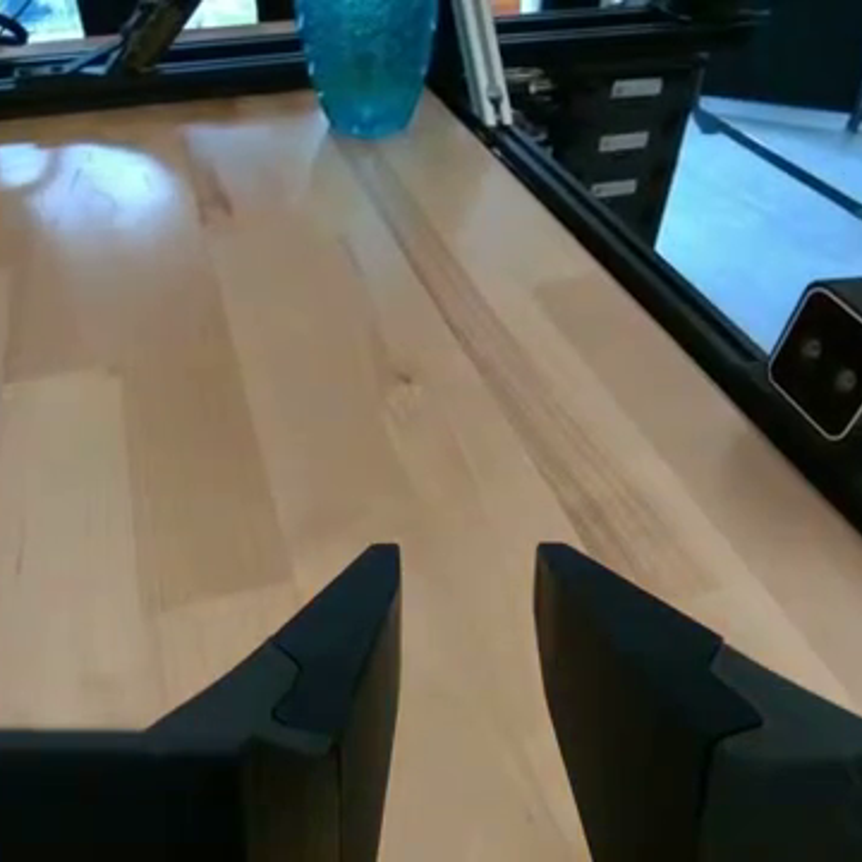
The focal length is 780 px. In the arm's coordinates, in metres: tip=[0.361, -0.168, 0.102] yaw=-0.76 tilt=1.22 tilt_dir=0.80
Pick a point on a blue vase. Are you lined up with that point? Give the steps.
Blue vase: at (345, 58)
Going straight down, the gripper lands: below the picture
Offset right in the picture ≈ -0.040 m
Offset up in the picture ≈ 0.435 m
Picture right, in the arm's axes = (cos(yaw), sin(yaw)) = (cos(-0.76), sin(-0.76)) = (0.725, -0.689)
Picture up, in the arm's axes = (-sin(yaw), cos(yaw)) = (0.689, 0.725)
Move = offset right × picture right + offset up × picture up = -0.040 × (0.725, -0.689) + 0.435 × (0.689, 0.725) = (0.271, 0.343) m
Goal = tip + move = (0.361, -0.168) + (0.271, 0.343) = (0.632, 0.175) m
Length of the move = √(0.271² + 0.343²) = 0.437 m
Lined up (within 0.02 m)? 0.437 ≥ 0.02, so no
